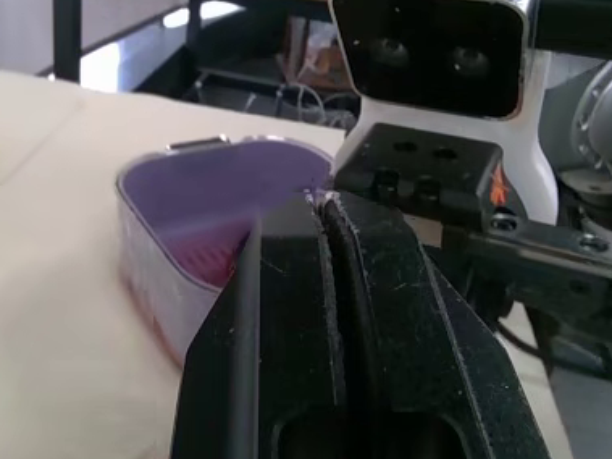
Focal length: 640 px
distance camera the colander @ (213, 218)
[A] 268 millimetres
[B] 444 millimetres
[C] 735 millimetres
[B]

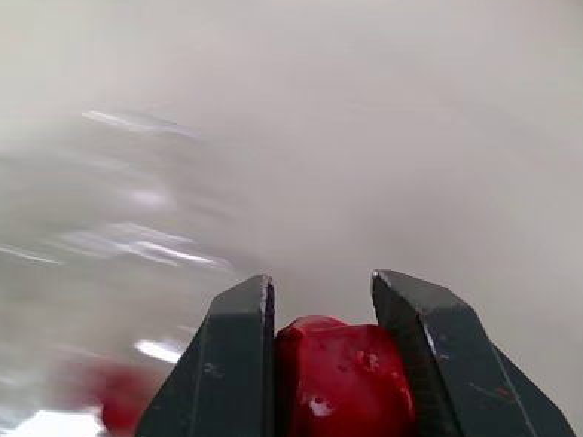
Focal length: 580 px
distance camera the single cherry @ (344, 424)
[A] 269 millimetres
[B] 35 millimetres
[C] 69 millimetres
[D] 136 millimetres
[C]

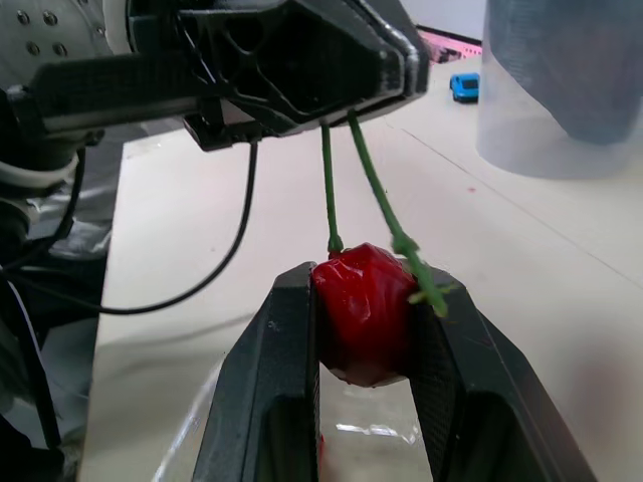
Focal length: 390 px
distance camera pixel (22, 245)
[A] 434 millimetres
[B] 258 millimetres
[B]

